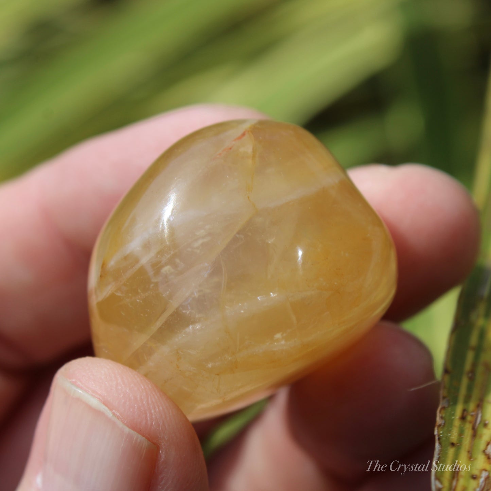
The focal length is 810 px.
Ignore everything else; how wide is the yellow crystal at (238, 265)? approximately 0.033 metres
